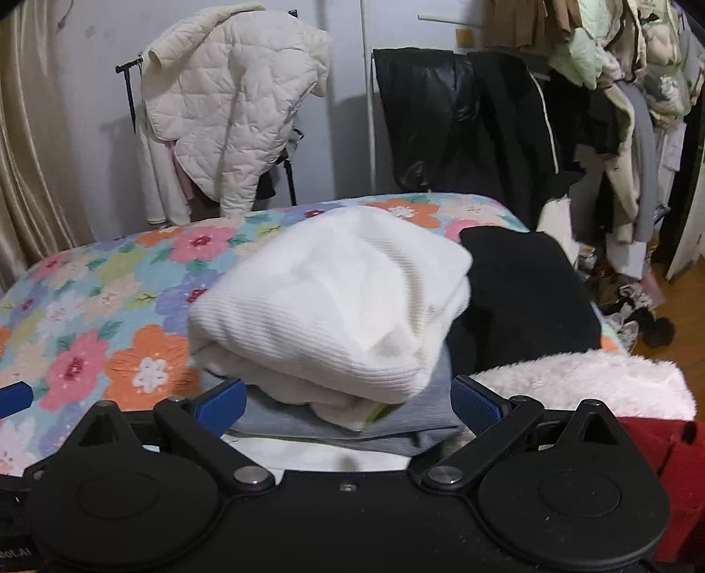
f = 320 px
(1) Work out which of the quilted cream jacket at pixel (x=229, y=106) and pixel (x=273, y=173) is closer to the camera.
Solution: quilted cream jacket at pixel (x=229, y=106)
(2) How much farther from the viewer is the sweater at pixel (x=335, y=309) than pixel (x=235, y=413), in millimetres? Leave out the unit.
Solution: 79
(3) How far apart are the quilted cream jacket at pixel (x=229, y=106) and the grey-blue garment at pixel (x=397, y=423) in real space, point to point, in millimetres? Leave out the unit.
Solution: 932
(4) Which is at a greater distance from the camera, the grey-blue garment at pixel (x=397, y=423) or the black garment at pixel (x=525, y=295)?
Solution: black garment
